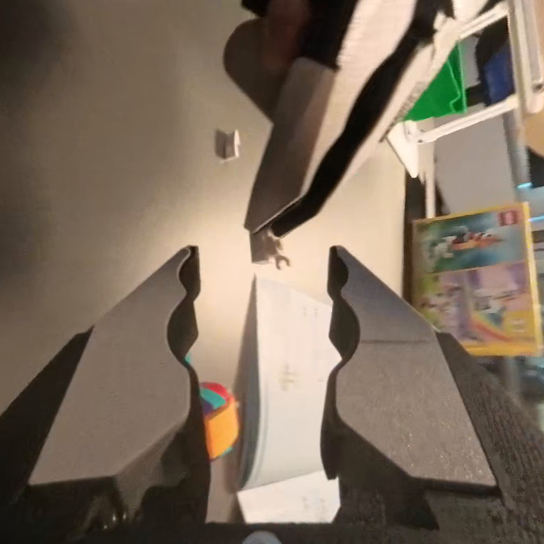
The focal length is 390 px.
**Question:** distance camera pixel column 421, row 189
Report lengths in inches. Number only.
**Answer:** 26.2

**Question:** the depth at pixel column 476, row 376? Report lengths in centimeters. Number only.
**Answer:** 8.2

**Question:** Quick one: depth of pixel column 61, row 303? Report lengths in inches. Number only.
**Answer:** 5.7

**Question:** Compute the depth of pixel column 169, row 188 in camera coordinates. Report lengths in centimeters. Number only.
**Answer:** 19.8

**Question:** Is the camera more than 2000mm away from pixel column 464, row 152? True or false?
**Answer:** true

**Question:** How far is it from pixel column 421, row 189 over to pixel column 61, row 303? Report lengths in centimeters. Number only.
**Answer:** 63.4

